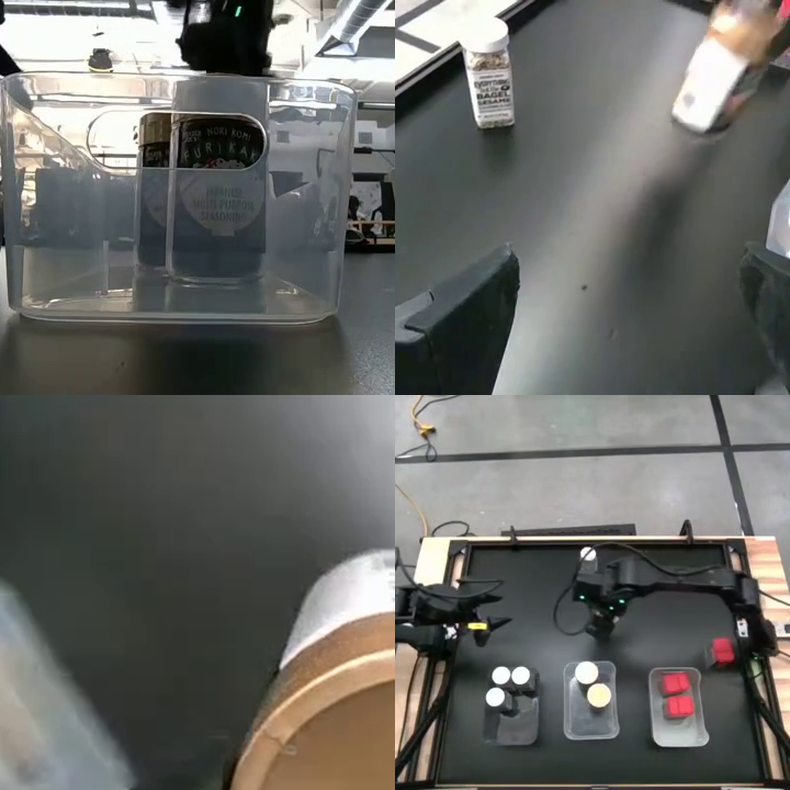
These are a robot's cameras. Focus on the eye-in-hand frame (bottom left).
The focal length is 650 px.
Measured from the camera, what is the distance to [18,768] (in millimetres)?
227

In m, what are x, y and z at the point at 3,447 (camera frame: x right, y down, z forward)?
(-0.071, -0.054, 0.280)

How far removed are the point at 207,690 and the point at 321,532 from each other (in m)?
0.08

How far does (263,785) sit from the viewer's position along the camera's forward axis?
0.09 m

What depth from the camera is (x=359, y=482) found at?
246 millimetres

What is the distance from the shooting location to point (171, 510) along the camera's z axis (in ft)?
0.87

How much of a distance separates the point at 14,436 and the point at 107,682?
100mm

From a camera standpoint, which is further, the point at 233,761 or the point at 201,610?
the point at 201,610

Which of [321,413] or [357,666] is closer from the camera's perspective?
[357,666]

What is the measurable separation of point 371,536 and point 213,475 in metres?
0.07

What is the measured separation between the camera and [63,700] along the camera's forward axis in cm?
28.1

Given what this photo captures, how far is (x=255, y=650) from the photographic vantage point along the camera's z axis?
26.2 centimetres

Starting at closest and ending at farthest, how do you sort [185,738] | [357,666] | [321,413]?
[357,666]
[321,413]
[185,738]

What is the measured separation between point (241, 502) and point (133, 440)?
47 mm

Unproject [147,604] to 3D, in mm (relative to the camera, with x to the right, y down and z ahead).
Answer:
(-18, 5, 271)

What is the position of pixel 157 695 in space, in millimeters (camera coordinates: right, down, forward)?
(-15, 42, 274)

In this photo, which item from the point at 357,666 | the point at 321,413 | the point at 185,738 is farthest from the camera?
the point at 185,738

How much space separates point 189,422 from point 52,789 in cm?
14.3

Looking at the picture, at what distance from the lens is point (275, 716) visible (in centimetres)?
8.9

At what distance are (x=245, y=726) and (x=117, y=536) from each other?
9.0cm

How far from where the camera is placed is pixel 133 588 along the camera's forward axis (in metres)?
0.27

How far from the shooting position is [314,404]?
24.8cm

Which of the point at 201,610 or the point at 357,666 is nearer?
the point at 357,666
